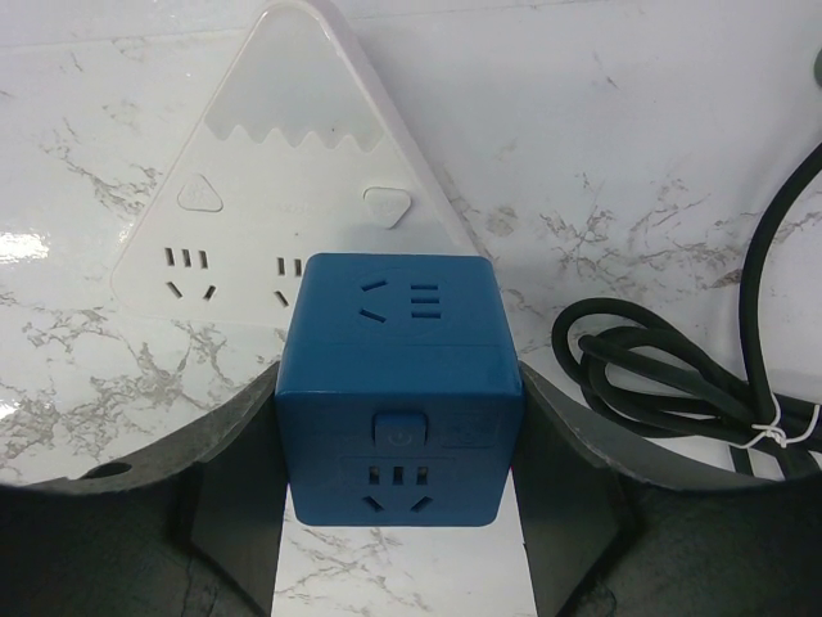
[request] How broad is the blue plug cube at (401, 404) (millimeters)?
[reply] Approximately 58mm.
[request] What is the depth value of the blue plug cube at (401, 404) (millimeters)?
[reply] Around 118mm.
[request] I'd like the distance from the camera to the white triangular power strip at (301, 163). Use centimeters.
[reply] About 16.7cm.
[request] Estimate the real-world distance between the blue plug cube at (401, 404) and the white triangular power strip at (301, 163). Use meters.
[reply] roughly 0.092m
